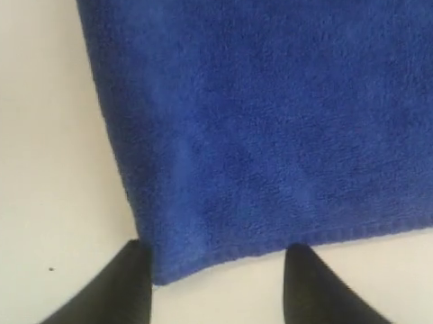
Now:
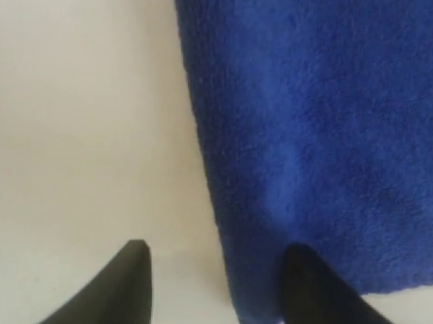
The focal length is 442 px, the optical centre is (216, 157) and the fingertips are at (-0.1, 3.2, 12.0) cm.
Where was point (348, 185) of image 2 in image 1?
[227, 172]
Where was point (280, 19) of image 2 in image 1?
[169, 44]
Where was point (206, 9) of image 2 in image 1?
[102, 38]
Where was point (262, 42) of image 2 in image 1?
[152, 62]
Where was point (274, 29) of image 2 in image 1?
[163, 52]
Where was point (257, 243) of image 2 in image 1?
[159, 213]
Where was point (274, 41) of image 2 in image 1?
[163, 62]
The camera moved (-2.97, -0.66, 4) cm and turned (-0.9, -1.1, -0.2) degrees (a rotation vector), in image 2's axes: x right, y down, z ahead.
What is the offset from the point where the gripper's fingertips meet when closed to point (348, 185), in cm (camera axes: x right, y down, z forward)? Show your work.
Same point in image 1: (227, 172)
Lens distortion: small
Without the rotation = (227, 172) rotated by (0.9, 1.1, 0.2) degrees = (235, 165)
Disparity in x = 235 - 348 = -113 px
Pixels from centre = 235 - 216 = 19 px
Depth = (focal length * move right - pixels from centre * move ahead) / disparity = (442 * (-2.97) - 19 * 4) / (-113) = (-1312.74 - 76) / (-113) = -1388.74 / (-113) = 12.3 cm
Right of the camera = (x - centre x) * depth / focal length = (348 - 216) * 12.3 / 442 = 3.7 cm
Down from the camera = (y - centre y) * depth / focal length = (185 - 157) * 12.3 / 442 = 0.8 cm
From the fingertips = (right, down, depth) - fingertips = (3.7, 0.8, 12.3) - (-0.1, 3.2, 12.0) = (3.8, -2.4, 0.3) cm
Between the fingers? no
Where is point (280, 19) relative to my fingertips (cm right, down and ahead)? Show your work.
Same point in image 1: (169, 44)
Lens distortion: small
Without the rotation = (169, 44) rotated by (0.9, 1.1, 0.2) degrees = (178, 37)
Disparity in x = 178 - 280 = -102 px
Pixels from centre = 178 - 216 = -38 px
Depth = (focal length * move right - pixels from centre * move ahead) / disparity = (442 * (-2.97) - (-38) * 4) / (-102) = (-1312.74 - (-152)) / (-102) = -1160.74 / (-102) = 11.4 cm
Right of the camera = (x - centre x) * depth / focal length = (280 - 216) * 11.4 / 442 = 1.7 cm
Down from the camera = (y - centre y) * depth / focal length = (19 - 157) * 11.4 / 442 = -3.6 cm
From the fingertips = (right, down, depth) - fingertips = (1.7, -3.6, 11.4) - (-0.1, 3.2, 12.0) = (1.8, -6.8, -0.6) cm
Between the fingers? no
